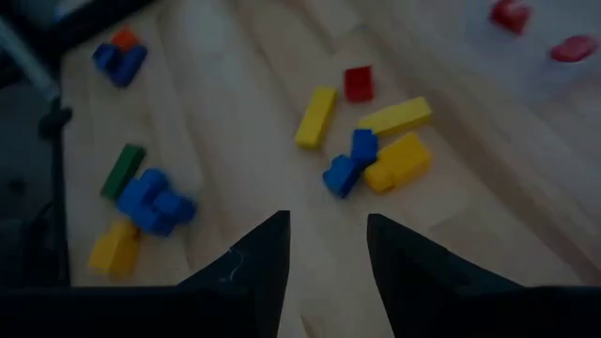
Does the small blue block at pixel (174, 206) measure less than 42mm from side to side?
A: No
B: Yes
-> B
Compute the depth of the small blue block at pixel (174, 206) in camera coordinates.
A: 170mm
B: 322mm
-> B
